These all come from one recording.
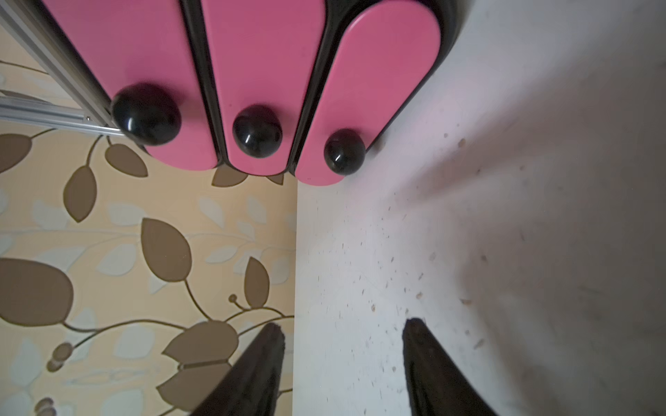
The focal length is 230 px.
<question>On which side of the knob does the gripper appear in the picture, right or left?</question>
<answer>right</answer>
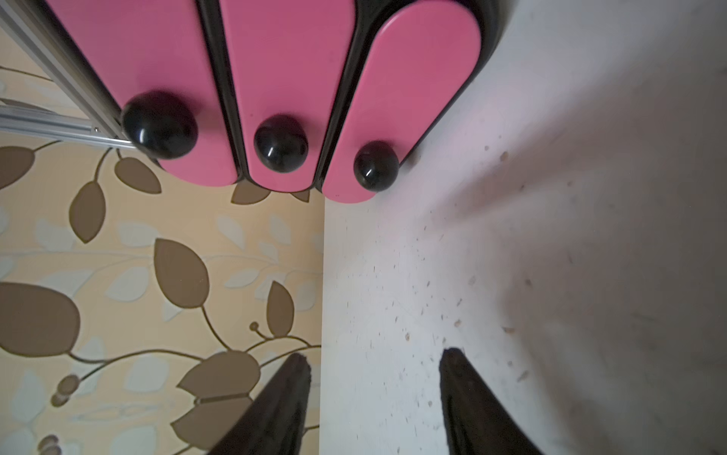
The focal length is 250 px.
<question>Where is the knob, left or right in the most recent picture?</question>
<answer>left</answer>
